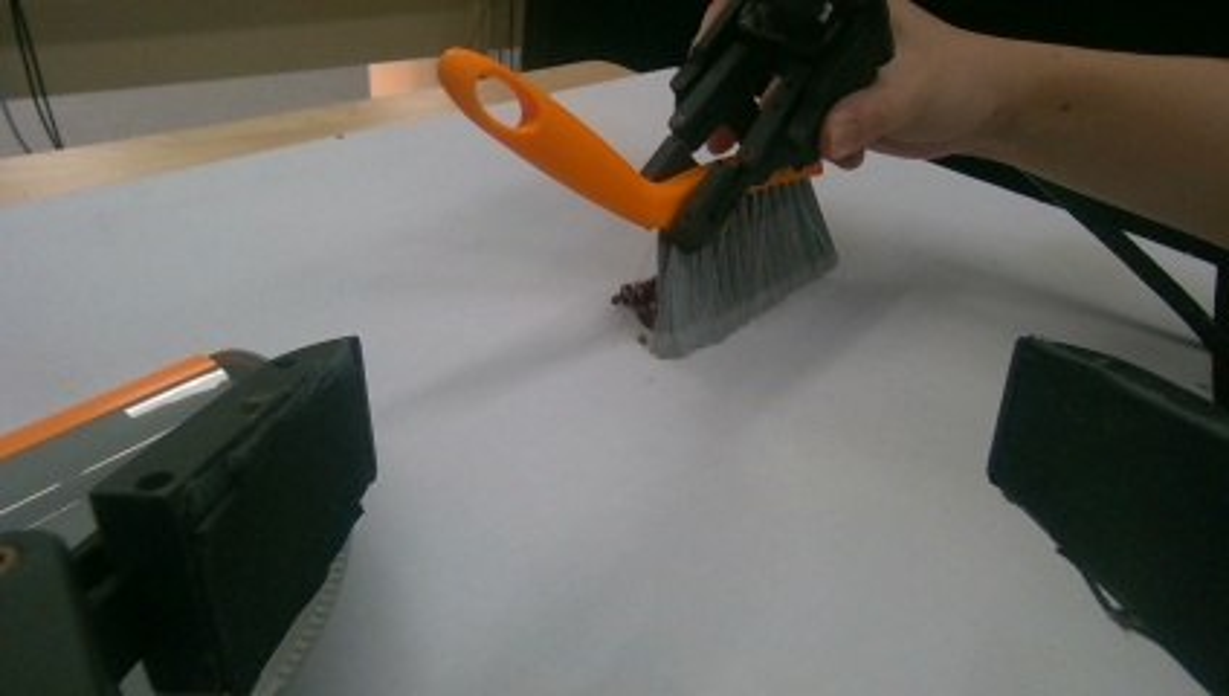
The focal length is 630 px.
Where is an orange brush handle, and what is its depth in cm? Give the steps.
Location: (552, 137)
Opposite edges: (544, 170), (573, 113)
Size in pixels = √((573 - 544)² + (170 - 113)²) = 64 px
Actual size ≈ 2.4 cm
Depth = focal length × actual size / size in pixels = 630 × 2.4 / 64 = 23.6 cm
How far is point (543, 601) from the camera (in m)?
0.185
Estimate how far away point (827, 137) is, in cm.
26.0
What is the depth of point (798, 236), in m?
0.338
